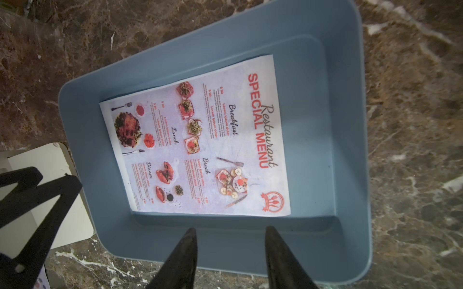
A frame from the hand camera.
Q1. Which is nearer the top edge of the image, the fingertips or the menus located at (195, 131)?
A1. The menus located at (195, 131) is closer to the top edge than the fingertips.

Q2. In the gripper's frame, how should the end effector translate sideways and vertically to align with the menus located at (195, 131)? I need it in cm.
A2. Move the gripper 3.8 cm left and 2.2 cm up.

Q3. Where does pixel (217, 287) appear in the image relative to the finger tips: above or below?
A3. In the image, pixel (217, 287) is below the finger tips.

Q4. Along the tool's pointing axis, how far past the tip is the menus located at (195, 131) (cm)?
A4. Around 9.5 cm forward.

